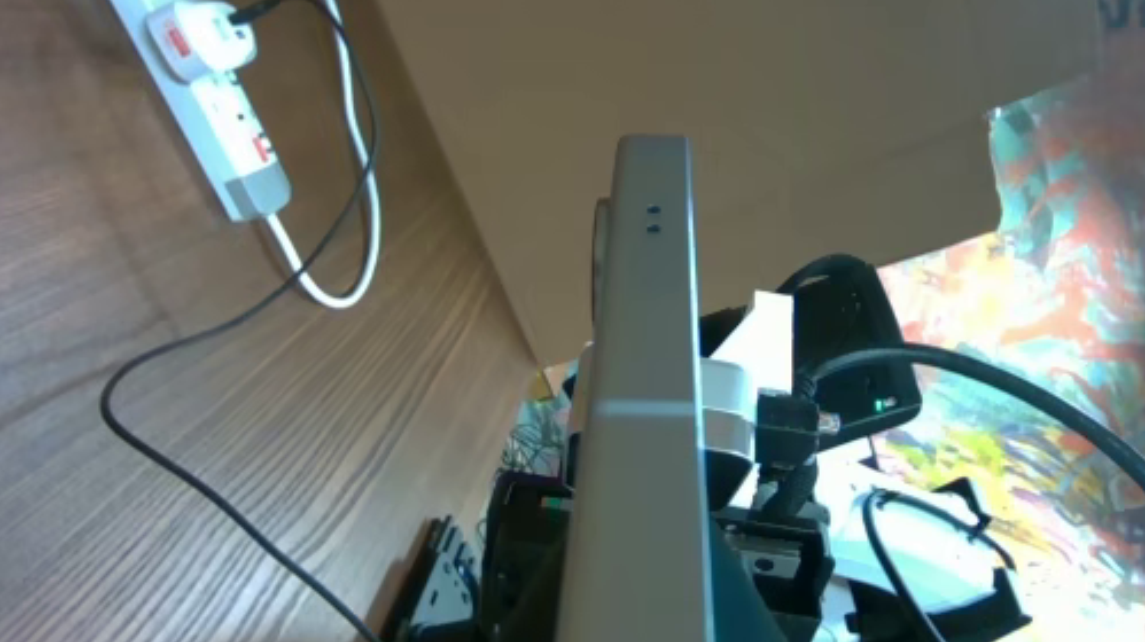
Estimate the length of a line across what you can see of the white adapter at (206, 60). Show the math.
Physical size ≈ 7.0 cm
Edge pixels: (159, 86), (252, 36)
Apparent size = √((252 − 159)² + (86 − 36)²) = 106 px
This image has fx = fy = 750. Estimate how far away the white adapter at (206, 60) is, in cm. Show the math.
Depth = focal length × physical size / apparent size = 750 × 7.0 / 106 = 49.5 cm
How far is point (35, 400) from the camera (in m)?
0.371
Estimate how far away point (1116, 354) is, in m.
2.619
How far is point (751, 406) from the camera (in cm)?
17.2
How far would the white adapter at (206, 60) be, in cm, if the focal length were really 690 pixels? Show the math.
Depth = focal length × physical size / apparent size = 690 × 7.0 / 106 = 45.6 cm
